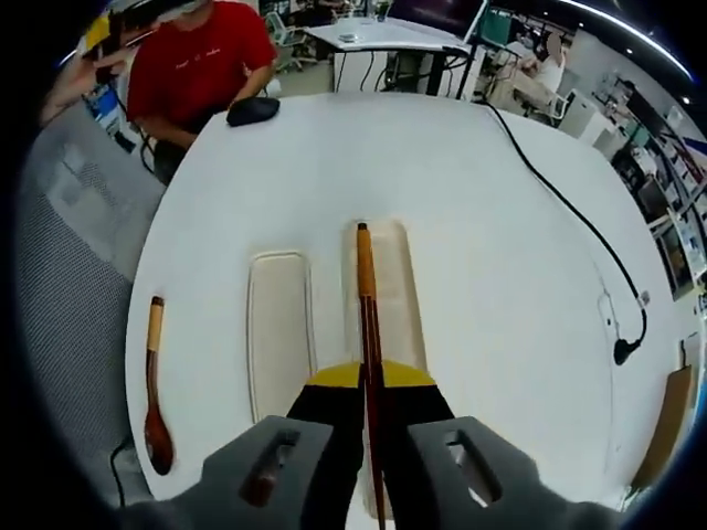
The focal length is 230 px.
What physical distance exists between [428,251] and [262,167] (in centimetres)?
21.6

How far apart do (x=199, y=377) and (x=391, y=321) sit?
0.557 ft

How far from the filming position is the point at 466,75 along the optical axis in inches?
47.45

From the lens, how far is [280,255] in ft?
0.647

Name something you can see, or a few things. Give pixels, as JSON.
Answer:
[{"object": "spoon", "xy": [155, 387]}, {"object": "chopsticks", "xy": [366, 331]}]

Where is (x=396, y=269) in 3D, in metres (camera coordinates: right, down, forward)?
(0.026, 0.008, 0.190)

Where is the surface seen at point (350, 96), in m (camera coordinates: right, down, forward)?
(-0.025, -0.297, 0.351)

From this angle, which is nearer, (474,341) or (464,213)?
(474,341)

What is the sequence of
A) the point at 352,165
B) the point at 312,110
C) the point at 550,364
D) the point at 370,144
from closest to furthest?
the point at 550,364 → the point at 352,165 → the point at 370,144 → the point at 312,110

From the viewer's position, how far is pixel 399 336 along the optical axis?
16.5 centimetres

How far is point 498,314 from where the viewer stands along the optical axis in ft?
0.590

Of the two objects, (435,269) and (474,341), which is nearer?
(474,341)

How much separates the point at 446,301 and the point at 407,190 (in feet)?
0.409

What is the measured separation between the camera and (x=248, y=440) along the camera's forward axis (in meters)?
0.048

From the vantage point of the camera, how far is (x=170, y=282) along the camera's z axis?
0.178 m

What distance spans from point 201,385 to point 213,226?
15.9 cm

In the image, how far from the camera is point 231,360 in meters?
0.152

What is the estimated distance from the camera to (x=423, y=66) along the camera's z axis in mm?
1598
